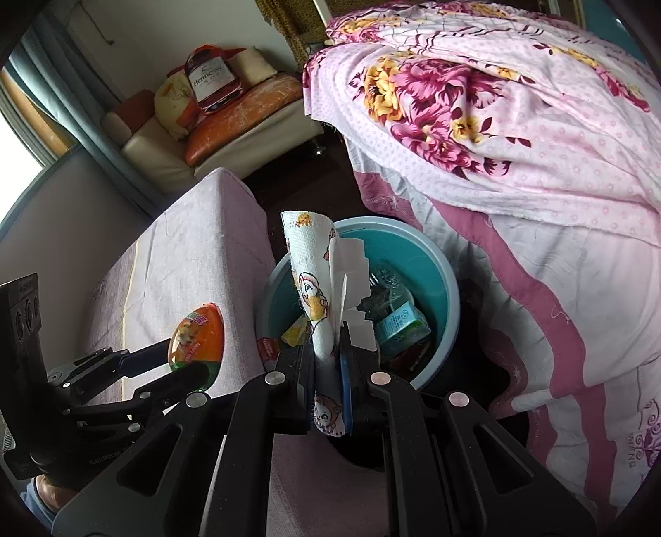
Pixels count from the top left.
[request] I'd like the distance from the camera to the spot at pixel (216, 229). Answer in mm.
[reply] Roughly 341 millimetres from the viewpoint.
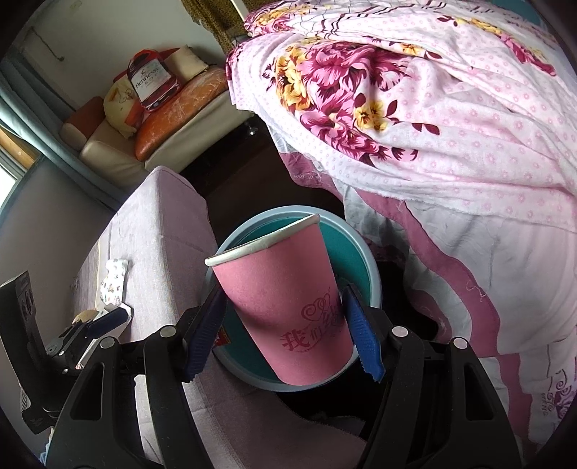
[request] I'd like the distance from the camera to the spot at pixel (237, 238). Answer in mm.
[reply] Roughly 314 millimetres from the viewpoint.
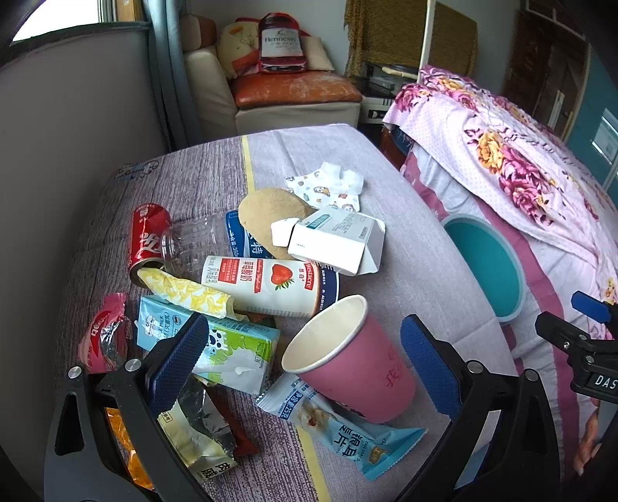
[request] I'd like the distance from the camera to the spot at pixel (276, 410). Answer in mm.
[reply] Roughly 154 millimetres from the viewpoint.
